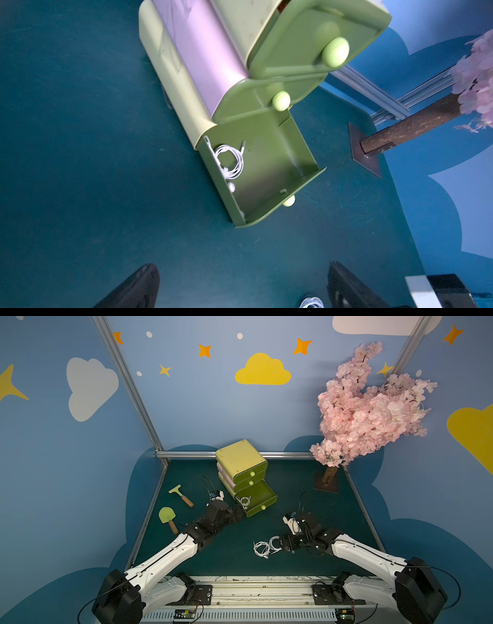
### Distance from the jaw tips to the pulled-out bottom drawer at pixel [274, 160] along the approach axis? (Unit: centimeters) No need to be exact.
23 centimetres

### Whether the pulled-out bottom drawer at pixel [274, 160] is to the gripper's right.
yes

